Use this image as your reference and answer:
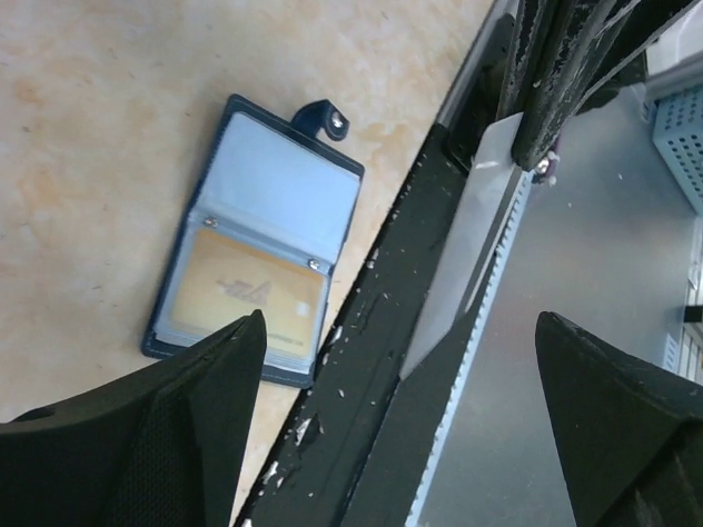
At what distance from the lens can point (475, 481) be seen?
0.386 meters

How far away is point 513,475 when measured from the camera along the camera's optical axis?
413 millimetres

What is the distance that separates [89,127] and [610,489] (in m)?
0.279

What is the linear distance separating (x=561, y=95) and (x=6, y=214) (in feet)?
0.807

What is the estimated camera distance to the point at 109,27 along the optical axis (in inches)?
10.76

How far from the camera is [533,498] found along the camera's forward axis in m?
0.423

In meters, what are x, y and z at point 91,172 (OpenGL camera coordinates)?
(-0.133, 0.047, -0.261)

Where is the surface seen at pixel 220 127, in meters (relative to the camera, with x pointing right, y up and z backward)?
(-0.075, 0.080, -0.288)

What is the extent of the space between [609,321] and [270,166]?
1.449 ft

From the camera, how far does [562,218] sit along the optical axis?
505mm

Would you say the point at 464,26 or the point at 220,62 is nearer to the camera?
the point at 220,62

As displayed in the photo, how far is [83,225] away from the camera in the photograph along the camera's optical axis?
0.838ft

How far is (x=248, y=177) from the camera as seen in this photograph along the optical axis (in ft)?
0.967

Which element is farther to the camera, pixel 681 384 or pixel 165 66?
pixel 165 66

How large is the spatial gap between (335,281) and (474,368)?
15.1 centimetres

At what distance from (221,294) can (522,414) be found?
0.300 metres

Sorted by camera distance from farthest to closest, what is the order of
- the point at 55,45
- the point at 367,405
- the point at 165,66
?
the point at 367,405, the point at 165,66, the point at 55,45

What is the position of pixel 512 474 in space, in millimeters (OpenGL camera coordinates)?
(142, -187, -412)

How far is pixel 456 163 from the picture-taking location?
16.45 inches

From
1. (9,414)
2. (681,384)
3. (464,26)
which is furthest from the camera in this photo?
(464,26)

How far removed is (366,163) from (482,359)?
192 mm

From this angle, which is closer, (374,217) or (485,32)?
(374,217)

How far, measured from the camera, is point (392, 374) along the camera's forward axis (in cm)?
35.3
